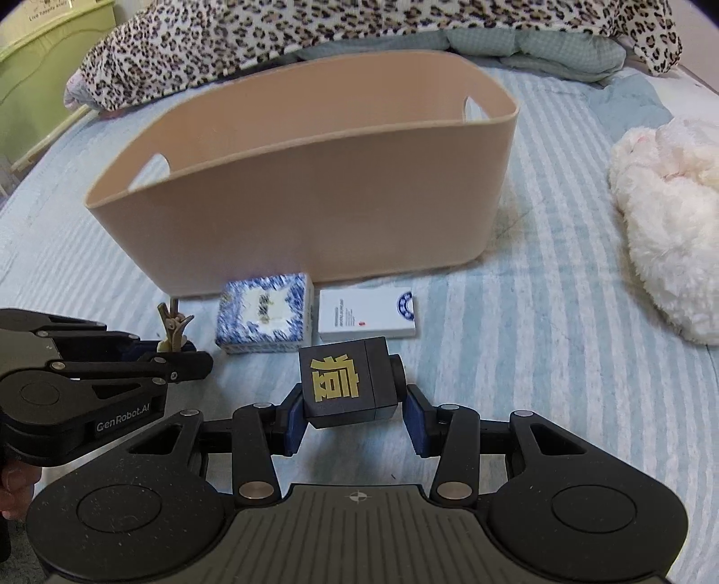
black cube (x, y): <348, 389>
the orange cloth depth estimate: orange cloth not visible
